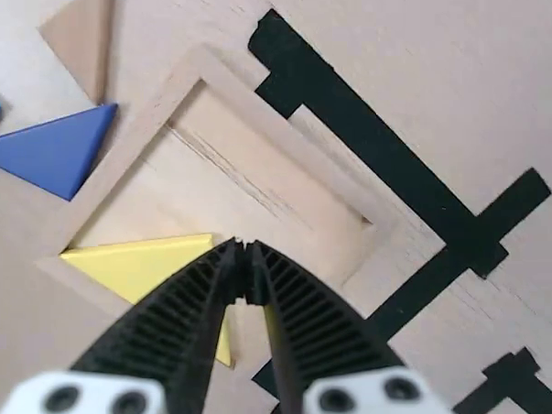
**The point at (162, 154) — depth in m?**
0.182 metres

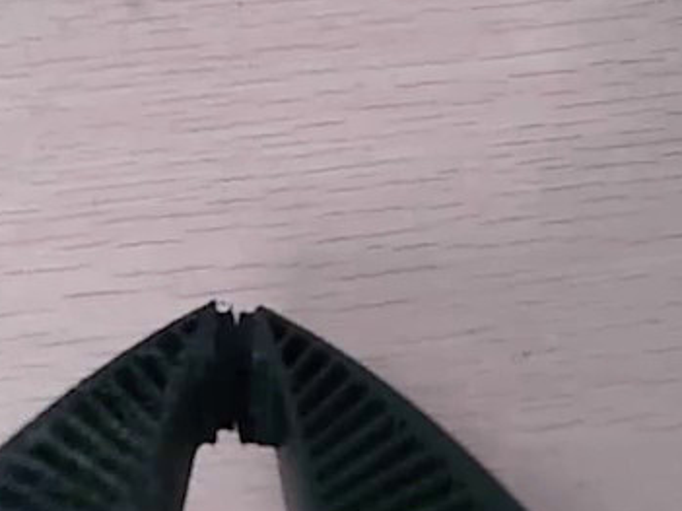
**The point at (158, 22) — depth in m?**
0.139 metres

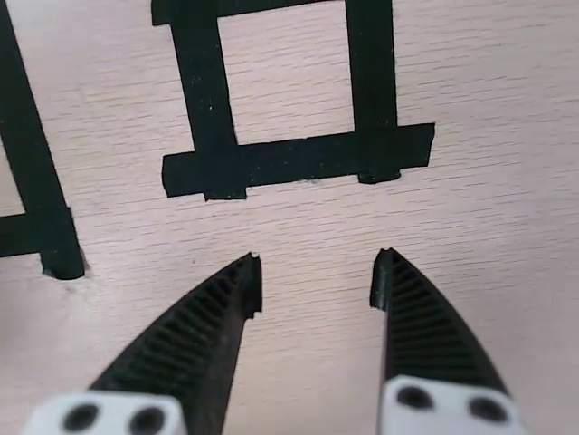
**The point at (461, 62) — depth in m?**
0.169 metres

